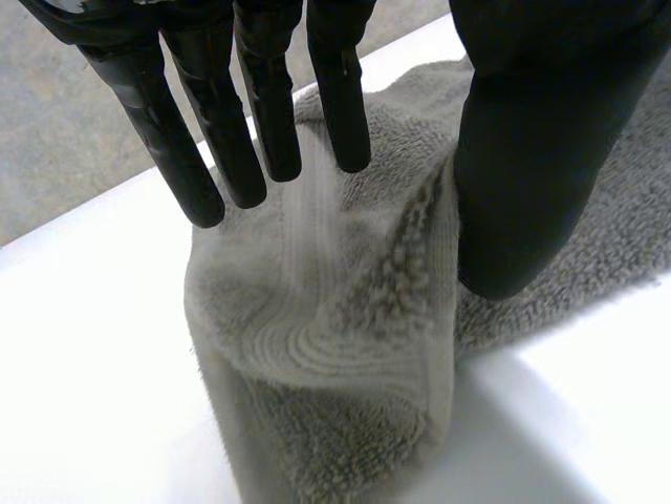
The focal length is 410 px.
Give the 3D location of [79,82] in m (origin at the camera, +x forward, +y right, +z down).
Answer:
(0.543, -0.343, -0.231)

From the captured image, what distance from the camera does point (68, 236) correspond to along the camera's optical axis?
0.510m

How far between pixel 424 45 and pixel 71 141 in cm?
52.8

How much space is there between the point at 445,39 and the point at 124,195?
0.515 metres

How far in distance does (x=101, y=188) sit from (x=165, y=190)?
0.148 meters

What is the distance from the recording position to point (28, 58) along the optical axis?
0.514m

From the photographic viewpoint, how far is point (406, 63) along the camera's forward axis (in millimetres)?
592

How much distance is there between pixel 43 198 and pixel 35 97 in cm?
13.8

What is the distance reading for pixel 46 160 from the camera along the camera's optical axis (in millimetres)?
565

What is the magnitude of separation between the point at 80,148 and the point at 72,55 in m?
0.120

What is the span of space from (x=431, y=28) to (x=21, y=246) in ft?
2.252

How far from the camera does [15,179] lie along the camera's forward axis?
22.07 inches

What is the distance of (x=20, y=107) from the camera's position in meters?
0.531

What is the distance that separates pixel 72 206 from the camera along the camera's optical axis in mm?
600

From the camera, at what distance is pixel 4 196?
0.564m

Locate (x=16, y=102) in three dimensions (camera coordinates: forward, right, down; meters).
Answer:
(0.528, -0.414, -0.198)

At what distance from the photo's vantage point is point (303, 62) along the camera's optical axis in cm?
64.2

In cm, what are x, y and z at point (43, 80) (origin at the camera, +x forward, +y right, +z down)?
(52.9, -38.0, -22.7)
